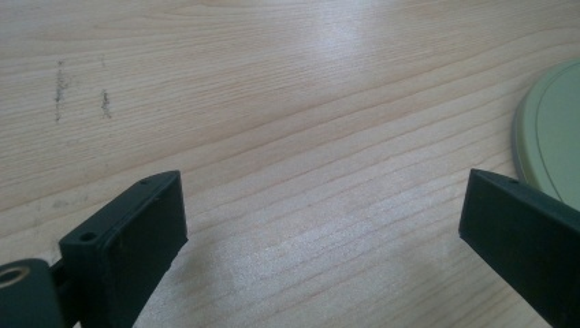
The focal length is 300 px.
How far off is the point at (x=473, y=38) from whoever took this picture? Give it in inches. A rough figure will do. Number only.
7
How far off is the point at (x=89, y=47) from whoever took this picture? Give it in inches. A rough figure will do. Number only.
6
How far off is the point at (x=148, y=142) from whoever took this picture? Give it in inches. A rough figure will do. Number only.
5
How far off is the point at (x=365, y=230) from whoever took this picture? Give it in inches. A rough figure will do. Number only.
5
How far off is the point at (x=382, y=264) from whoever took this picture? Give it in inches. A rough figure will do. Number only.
4
